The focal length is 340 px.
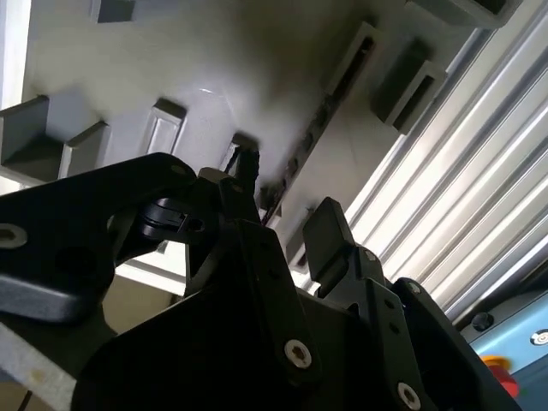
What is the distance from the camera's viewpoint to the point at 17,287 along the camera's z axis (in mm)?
56

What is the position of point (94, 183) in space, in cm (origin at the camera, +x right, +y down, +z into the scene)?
(-4.4, -0.5, 8.2)

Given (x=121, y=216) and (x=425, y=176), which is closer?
(x=121, y=216)

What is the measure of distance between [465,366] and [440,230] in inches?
7.07

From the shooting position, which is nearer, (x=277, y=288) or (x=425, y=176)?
(x=277, y=288)

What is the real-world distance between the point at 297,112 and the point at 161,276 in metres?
0.17

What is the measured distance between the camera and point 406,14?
16.9 centimetres

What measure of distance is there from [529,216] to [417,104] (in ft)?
0.47

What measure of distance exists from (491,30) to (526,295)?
7.87 inches

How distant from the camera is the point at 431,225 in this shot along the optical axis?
0.24 m

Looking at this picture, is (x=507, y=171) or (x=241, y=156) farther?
(x=507, y=171)

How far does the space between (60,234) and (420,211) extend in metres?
0.23

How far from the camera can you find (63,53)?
176 millimetres

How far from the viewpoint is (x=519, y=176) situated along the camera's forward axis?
0.735ft

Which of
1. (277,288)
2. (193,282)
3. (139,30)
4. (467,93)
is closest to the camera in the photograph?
(277,288)

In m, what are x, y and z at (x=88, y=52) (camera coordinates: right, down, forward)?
(-0.097, -0.080, 0.176)

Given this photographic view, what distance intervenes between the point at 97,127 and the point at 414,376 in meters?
0.19

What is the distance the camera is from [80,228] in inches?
2.79

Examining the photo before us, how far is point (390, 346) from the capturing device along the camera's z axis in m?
0.07

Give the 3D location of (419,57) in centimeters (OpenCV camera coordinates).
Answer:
(7.8, -7.8, 17.9)

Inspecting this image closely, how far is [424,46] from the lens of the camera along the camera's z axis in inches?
6.93

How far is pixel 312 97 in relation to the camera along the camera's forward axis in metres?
0.19

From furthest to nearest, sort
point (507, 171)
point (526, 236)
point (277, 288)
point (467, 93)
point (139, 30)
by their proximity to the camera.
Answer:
point (526, 236), point (507, 171), point (467, 93), point (139, 30), point (277, 288)
